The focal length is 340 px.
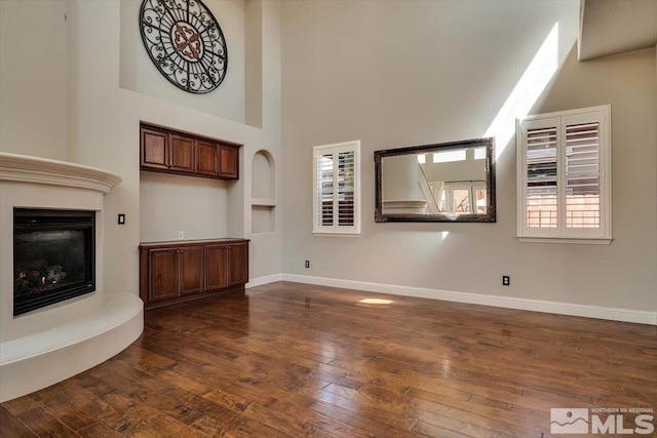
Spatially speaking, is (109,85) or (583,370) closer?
(583,370)

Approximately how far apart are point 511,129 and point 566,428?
133 inches

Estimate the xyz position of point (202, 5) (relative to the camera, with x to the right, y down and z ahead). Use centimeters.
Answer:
(-198, -337, 541)

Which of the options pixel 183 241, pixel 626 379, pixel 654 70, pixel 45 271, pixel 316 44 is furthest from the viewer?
pixel 316 44

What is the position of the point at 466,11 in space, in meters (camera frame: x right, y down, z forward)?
(1.80, -2.70, 4.47)

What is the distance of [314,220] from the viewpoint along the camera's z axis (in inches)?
227

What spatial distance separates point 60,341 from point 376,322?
106 inches

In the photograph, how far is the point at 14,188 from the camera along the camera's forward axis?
245cm

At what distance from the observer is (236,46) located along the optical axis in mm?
5941

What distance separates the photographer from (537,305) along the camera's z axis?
4039 millimetres

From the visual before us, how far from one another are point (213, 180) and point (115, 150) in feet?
5.51

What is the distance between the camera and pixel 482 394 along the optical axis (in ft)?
6.98

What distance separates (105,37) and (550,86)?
5.05 m

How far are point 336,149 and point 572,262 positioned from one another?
11.5ft

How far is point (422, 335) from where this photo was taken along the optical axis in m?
3.22

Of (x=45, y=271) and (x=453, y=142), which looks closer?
(x=45, y=271)

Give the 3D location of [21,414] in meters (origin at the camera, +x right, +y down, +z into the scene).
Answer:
(-1.71, 1.09, 1.91)

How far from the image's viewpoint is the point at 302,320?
373 centimetres

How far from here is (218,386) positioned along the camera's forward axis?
225cm

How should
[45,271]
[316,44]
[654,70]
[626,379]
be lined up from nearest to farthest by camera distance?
[626,379], [45,271], [654,70], [316,44]

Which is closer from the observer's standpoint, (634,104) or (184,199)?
(634,104)

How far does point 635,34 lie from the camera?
3.23 meters

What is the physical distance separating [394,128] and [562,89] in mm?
2034
